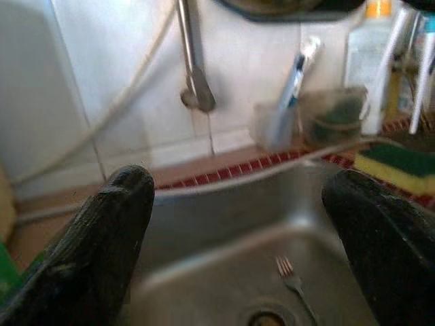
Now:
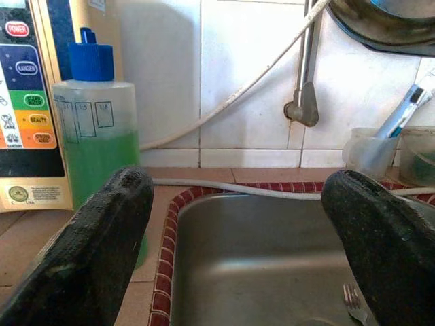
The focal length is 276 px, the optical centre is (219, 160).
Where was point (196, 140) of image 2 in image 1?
[93, 152]
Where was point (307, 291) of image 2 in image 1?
[245, 274]
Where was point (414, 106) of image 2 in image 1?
[301, 73]
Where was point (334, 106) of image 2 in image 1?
[231, 86]
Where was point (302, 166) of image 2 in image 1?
[215, 151]
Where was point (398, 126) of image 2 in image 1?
[293, 95]
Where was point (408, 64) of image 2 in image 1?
[290, 32]
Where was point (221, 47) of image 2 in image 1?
[90, 41]
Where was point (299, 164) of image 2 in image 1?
[211, 150]
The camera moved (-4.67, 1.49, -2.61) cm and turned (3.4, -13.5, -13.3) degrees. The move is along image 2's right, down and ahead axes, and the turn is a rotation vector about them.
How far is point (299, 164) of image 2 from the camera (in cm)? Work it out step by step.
Match in image 1: (211, 150)
Lens distortion: small
Corrected for the turn = (211, 150) rotated by (-3.4, 13.5, 13.3) degrees = (277, 172)
Parallax in x = 277 − 299 = -22 px
Pixels from centre = 277 − 219 = 58 px
Depth = (focal length × move right − pixels from centre × move ahead) ÷ parallax = (276 × (-4.67) − 58 × (-2.61)) ÷ (-22) = (-1288.92 − (-151.38)) ÷ (-22) = -1137.54 ÷ (-22) = 51.7 cm
